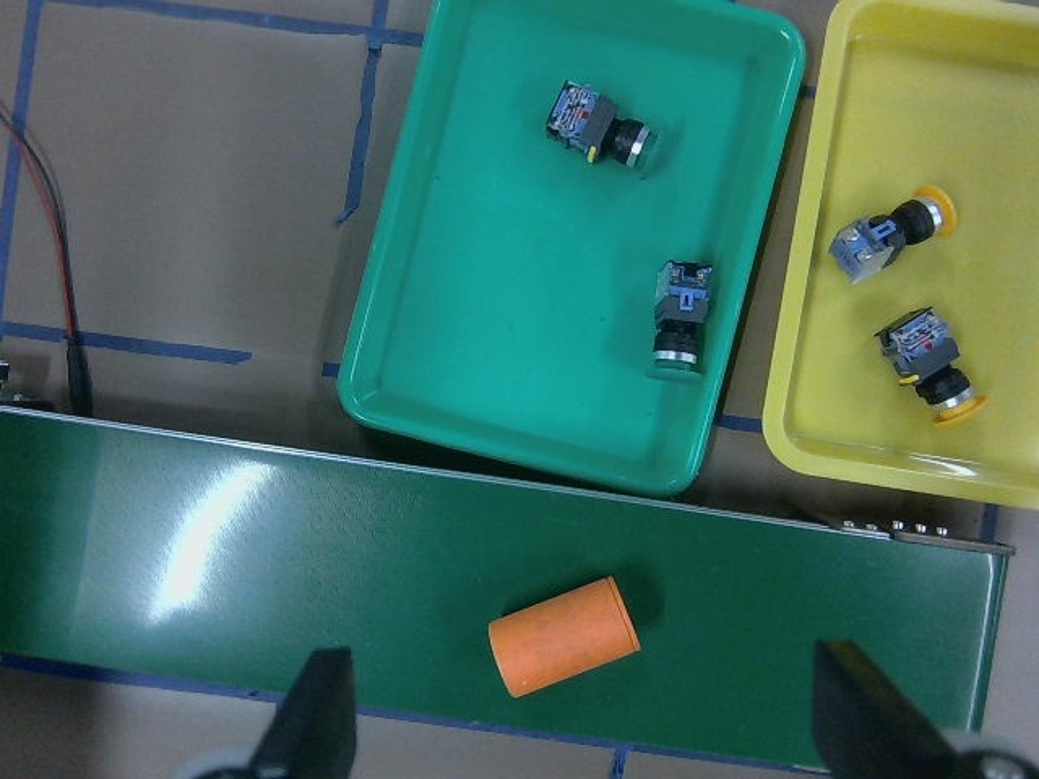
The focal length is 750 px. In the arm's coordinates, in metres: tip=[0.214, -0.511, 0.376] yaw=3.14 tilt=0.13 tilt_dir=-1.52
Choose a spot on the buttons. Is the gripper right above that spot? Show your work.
Buttons: at (681, 317)
Spot straight below the gripper: (548, 501)
Gap right in the image ≈ 0.089 m
Gap up in the image ≈ 0.117 m
Image right, in the arm's axes = (cos(yaw), sin(yaw)) = (cos(3.14), sin(3.14)) = (-1.000, 0.002)
Image up, in the arm's axes = (-sin(yaw), cos(yaw)) = (-0.002, -1.000)
Move = gap right × image right + gap up × image up = 0.089 × (-1.000, 0.002) + 0.117 × (-0.002, -1.000) = (-0.089, -0.117) m
New position = tip + move = (0.214, -0.511) + (-0.089, -0.117) = (0.125, -0.628) m
Distance to move = √((-0.089)² + (-0.117)²) = 0.147 m
Lined up (within 0.02 m)? 0.147 ≥ 0.02, so no
